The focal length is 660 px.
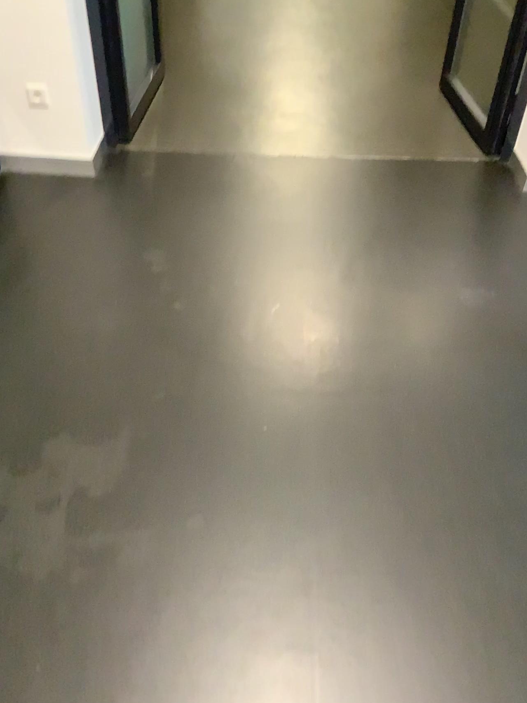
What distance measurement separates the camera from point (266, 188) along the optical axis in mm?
2927

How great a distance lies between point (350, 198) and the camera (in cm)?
286

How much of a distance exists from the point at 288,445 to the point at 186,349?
50 cm

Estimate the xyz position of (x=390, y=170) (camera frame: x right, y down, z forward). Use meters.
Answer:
(0.60, -0.85, 3.08)

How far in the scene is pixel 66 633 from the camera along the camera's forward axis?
1.41 metres

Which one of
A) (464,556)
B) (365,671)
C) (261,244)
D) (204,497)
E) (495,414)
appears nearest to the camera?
(365,671)

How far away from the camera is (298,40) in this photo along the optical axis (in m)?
4.37

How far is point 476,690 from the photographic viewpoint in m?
1.34

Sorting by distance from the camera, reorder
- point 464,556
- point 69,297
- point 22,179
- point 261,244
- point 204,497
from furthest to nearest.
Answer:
point 22,179
point 261,244
point 69,297
point 204,497
point 464,556

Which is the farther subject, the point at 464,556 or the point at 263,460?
the point at 263,460

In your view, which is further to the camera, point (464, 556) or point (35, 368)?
point (35, 368)

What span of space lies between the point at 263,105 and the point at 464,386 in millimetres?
2276

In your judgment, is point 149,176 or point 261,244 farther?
point 149,176

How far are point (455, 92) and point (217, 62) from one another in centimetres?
146

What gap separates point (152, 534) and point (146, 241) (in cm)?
131

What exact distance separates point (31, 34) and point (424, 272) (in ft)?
5.85

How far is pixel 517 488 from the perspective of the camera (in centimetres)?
172

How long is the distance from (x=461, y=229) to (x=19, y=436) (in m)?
1.86

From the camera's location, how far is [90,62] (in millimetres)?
2734

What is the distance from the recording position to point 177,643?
140 cm

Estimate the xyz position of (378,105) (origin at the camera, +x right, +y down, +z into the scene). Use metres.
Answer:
(0.64, -1.38, 3.67)

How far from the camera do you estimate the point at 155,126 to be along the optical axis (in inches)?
135

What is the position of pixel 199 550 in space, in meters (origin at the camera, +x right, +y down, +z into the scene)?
(-0.15, 0.47, 1.56)
